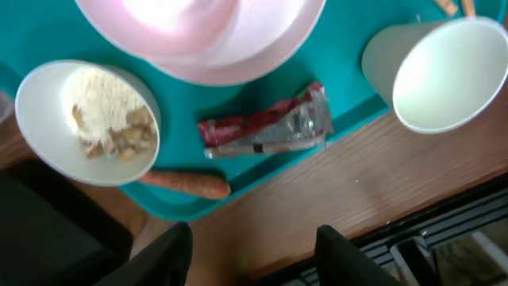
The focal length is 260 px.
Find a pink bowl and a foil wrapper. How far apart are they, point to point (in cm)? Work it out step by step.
Pink bowl: at (163, 30), depth ~ 22.5 cm
Foil wrapper: at (291, 127), depth ~ 23.0 cm
Gap across the image ~ 14.1 cm
Depth gap = 23.0 - 22.5 = 0.5 cm
Total distance = sqrt(gap across the image**2 + depth gap**2) = sqrt(14.1**2 + 0.5**2) = 14.1 cm
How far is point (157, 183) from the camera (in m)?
0.290
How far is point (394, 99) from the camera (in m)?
0.178
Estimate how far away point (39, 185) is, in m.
0.277
